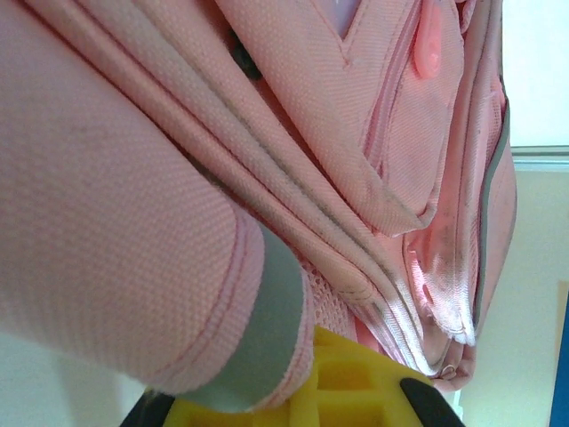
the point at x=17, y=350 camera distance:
11.3 cm
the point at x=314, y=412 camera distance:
5.5 cm
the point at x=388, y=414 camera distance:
5.5 cm
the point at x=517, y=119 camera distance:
62.0 cm
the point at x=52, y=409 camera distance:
12.3 cm
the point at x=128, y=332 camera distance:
5.0 cm
